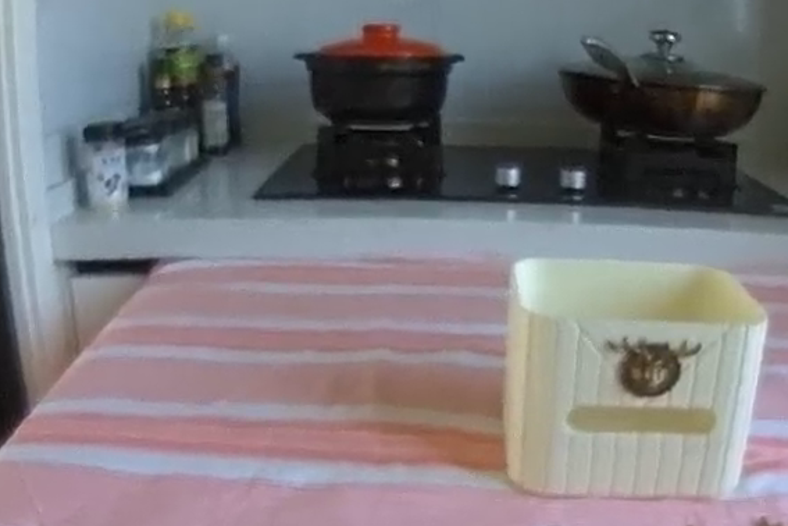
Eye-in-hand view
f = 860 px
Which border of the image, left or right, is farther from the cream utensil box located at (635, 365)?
Left.
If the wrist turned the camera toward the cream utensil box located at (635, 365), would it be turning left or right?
Right.
